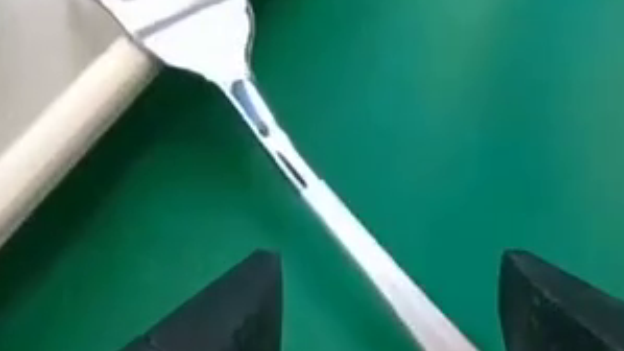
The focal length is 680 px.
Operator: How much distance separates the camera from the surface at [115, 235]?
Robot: 0.144 metres.
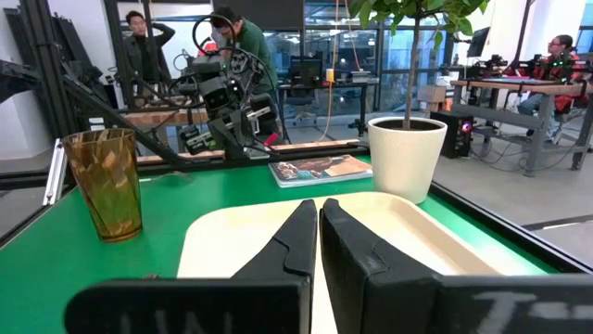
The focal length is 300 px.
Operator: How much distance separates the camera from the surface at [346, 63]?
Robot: 4.753 metres.
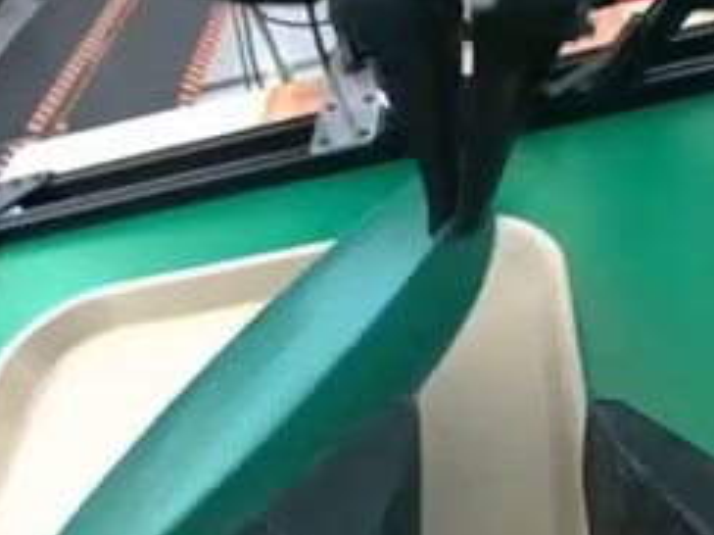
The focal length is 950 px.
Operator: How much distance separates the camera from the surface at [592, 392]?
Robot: 0.484 metres.
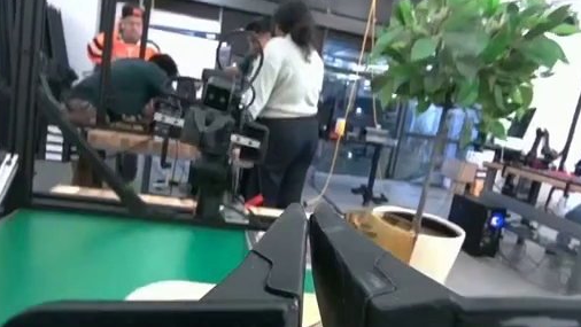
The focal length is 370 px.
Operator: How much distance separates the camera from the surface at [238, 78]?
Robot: 0.620 metres.
